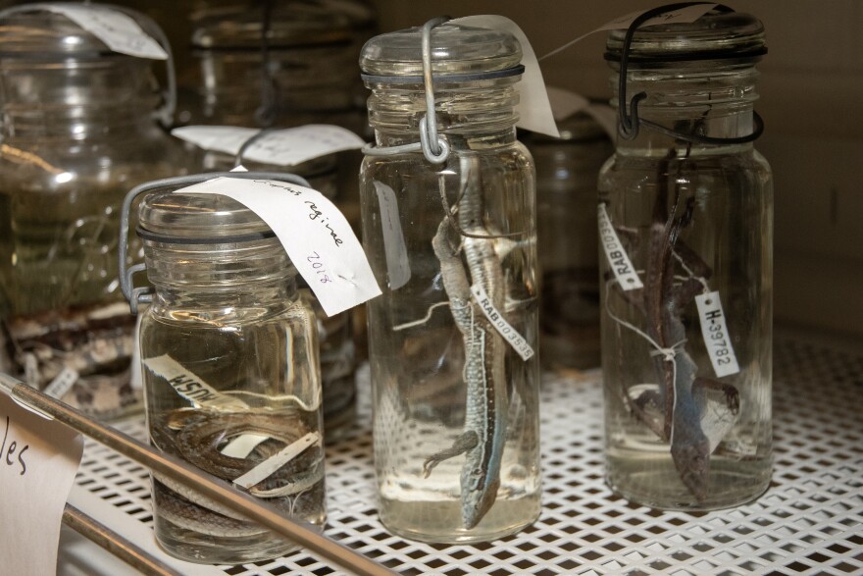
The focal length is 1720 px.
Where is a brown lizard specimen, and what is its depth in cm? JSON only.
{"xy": [671, 337], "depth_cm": 77.6}
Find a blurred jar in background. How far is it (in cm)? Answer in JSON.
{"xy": [570, 239], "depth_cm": 99.1}
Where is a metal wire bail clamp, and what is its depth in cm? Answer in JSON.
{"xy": [177, 183], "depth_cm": 76.1}
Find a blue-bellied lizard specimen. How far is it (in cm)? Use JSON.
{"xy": [476, 351], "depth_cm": 74.8}
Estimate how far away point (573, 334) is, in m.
0.984
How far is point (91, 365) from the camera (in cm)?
91.8
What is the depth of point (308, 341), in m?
0.765
